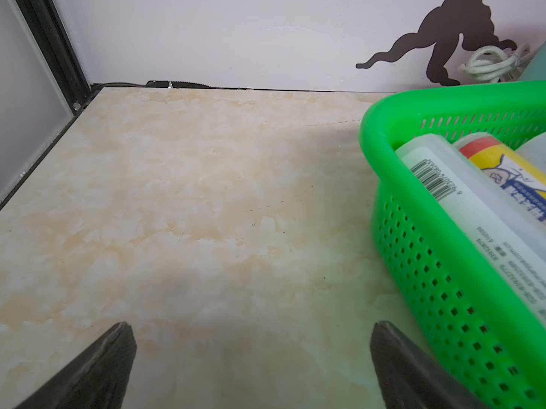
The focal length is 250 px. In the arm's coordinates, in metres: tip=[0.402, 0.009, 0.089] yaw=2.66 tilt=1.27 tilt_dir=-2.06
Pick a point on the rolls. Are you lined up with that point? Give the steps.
Rolls: at (496, 228)
Where the gripper would land if it went straight down: (247, 383)
Error right in the image ≈ 0.119 m
Error up in the image ≈ 0.043 m
Image right, in the arm's axes = (cos(yaw), sin(yaw)) = (cos(2.66), sin(2.66)) = (-0.886, 0.463)
Image up, in the arm's axes = (-sin(yaw), cos(yaw)) = (-0.463, -0.886)
Move = error right × image right + error up × image up = 0.119 × (-0.886, 0.463) + 0.043 × (-0.463, -0.886) = (-0.125, 0.017) m
New position = tip + move = (0.402, 0.009) + (-0.125, 0.017) = (0.277, 0.026) m
Distance to move = √((-0.125)² + 0.017²) = 0.126 m
Lined up (within 0.02 m)? 0.126 ≥ 0.02, so no
